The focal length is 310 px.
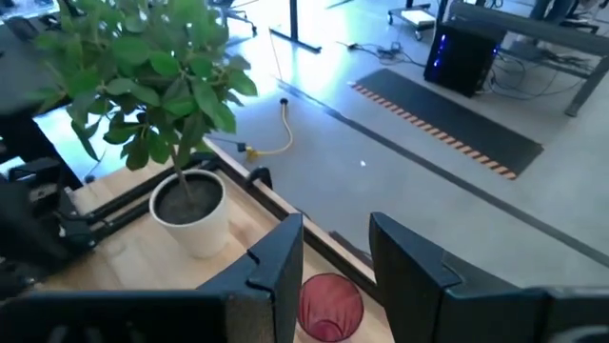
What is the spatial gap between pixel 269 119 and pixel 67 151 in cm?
130.9

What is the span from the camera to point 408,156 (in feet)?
6.802

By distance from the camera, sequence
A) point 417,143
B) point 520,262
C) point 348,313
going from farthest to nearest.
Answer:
point 417,143 → point 520,262 → point 348,313

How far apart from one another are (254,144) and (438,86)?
5.488 ft

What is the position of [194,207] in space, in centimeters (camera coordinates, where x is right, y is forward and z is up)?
(-21.0, 56.7, -6.4)

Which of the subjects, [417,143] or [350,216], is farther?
[417,143]

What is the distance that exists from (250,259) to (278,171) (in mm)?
1931

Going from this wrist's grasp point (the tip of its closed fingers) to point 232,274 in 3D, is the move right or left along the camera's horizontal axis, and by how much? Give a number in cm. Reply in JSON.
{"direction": "left", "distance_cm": 2.6}

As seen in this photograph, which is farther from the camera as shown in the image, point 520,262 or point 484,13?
point 484,13

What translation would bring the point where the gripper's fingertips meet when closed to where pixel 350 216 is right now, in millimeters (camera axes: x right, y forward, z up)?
(219, 1631, -230)

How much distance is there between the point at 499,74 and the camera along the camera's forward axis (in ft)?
9.222

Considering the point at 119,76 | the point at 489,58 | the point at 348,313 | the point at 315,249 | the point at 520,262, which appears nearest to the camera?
the point at 119,76

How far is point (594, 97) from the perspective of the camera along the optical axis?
8.318 feet

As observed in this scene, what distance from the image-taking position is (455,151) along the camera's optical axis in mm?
2111

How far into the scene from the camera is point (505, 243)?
1607 mm

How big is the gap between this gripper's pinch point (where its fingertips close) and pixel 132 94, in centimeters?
32.4

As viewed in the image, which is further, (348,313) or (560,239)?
(560,239)

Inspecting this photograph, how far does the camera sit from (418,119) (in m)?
2.357

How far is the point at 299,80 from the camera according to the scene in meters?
2.789

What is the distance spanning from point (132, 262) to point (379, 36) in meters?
3.397

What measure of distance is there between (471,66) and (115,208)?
104.61 inches

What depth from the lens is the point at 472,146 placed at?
214.0cm

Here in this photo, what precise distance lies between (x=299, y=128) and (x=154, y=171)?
1586 mm

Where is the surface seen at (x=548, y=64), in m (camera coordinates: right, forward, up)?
(1.987, 2.557, 0.896)

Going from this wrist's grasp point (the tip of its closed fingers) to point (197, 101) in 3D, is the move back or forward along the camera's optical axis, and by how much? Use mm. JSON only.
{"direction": "forward", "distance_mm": 236}

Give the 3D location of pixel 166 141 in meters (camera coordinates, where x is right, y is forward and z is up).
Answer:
(-0.172, 0.374, 0.037)

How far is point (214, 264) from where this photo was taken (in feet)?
2.019
